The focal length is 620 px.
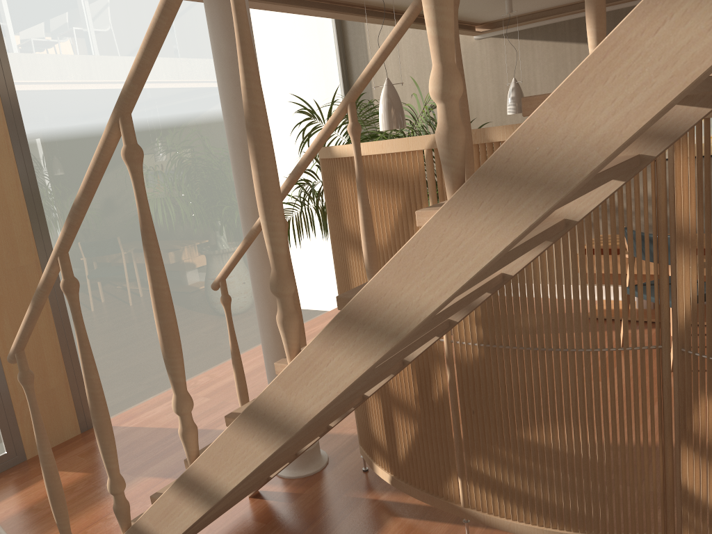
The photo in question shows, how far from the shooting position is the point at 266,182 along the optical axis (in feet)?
4.02

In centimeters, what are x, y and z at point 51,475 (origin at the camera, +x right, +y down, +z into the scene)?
(-107, 73, 216)

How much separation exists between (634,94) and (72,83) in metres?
4.00

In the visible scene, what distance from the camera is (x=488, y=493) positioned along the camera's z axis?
7.95 feet

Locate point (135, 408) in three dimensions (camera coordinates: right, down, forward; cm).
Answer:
(-156, 100, 437)

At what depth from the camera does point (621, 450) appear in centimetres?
215

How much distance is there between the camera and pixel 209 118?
492cm

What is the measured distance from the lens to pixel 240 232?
5.22 metres

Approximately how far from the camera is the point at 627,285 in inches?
165

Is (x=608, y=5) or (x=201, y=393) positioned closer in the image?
(x=201, y=393)

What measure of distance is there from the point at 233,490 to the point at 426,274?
869 mm

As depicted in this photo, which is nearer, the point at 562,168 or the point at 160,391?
the point at 562,168

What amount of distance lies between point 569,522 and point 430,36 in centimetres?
198

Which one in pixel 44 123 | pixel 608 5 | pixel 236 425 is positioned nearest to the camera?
pixel 236 425

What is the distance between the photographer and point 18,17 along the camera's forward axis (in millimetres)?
3714

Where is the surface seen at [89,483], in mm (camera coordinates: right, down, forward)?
(-1470, 1194, 3399)

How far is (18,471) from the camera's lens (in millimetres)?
3656

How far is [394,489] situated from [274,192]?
7.03 ft

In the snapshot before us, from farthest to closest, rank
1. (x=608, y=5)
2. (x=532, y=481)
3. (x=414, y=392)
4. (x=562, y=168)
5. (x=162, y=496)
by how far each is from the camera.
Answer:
(x=608, y=5) > (x=414, y=392) > (x=532, y=481) > (x=162, y=496) > (x=562, y=168)

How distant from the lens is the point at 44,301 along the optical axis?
1.91 meters

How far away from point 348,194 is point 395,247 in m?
0.33

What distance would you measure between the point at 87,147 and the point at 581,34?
389 cm
